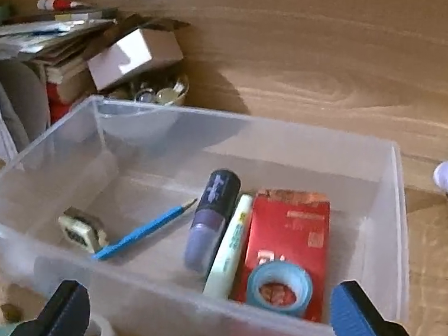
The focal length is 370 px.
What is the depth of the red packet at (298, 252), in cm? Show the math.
Physical span ≈ 5.4 cm
Edge pixels: (248, 241), (326, 259)
Span in pixels = √((326 - 248)² + (259 - 241)²) = 80 px
Depth = focal length · physical span / span in pixels = 370 · 5.4 / 80 = 25.0 cm
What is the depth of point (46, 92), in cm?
34.3
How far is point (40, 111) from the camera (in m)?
0.35
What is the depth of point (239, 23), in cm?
33.7
